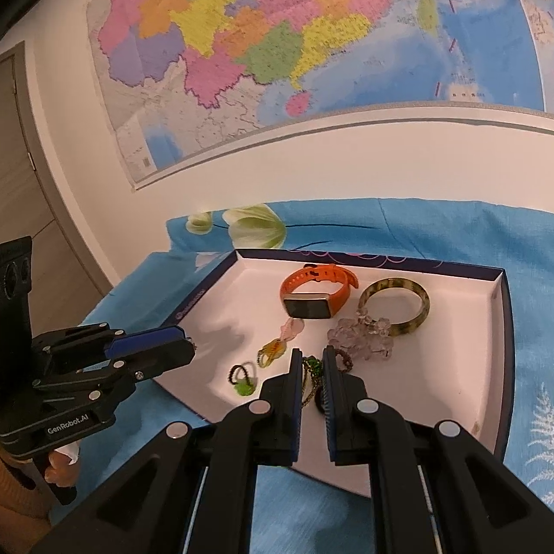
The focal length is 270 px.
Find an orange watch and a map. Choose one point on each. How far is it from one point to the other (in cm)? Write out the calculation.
Orange watch: at (300, 305), depth ≈ 22.8 cm
Map: at (288, 74), depth ≈ 23.2 cm
Gap in the image plane ≈ 26.4 cm
Depth gap = 23.2 − 22.8 = 0.4 cm
Distance = √(gap in the image plane² + depth gap²) = √(26.4² + 0.4²) = 26.4 cm
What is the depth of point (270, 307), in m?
0.26
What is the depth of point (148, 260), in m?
0.47
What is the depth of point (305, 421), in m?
0.17
